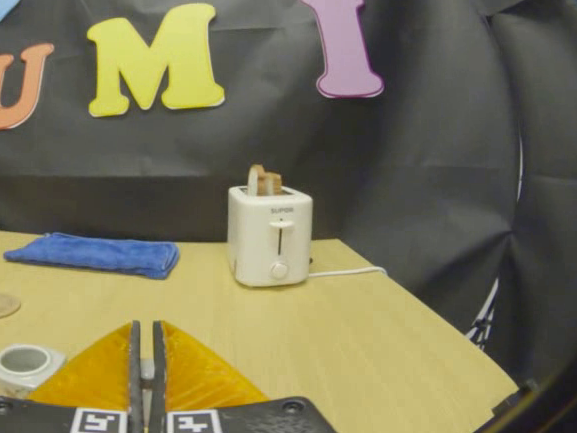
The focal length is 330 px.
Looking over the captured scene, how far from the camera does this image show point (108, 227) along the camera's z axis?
684 mm

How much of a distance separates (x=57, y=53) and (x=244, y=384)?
0.966m

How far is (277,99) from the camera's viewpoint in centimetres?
63.9

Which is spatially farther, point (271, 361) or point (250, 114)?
point (250, 114)

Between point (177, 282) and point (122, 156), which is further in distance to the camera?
point (122, 156)

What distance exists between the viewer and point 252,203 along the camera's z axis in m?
0.476

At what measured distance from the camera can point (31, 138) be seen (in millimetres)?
615

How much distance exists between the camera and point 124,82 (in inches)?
24.81

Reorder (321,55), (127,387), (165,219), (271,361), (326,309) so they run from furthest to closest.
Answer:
(165,219) → (321,55) → (326,309) → (271,361) → (127,387)

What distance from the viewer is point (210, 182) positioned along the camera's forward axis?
2.221 ft

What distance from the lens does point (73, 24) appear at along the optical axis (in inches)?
23.03

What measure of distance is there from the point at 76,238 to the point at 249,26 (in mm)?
685

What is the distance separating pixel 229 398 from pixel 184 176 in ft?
2.098

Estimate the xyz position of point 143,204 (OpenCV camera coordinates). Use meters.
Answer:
(-0.332, -0.029, 0.677)

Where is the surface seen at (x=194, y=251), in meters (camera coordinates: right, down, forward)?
(-0.199, 0.087, 0.662)

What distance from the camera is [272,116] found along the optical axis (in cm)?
65.0

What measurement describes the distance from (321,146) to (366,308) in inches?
15.43

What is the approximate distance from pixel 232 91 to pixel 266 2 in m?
0.277

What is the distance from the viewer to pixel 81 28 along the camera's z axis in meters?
0.591

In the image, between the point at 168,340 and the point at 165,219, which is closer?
the point at 168,340

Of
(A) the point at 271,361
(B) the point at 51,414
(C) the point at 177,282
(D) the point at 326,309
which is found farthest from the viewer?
(C) the point at 177,282

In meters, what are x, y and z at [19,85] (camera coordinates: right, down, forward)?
(-0.732, -0.433, 0.589)

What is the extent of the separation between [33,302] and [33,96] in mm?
682
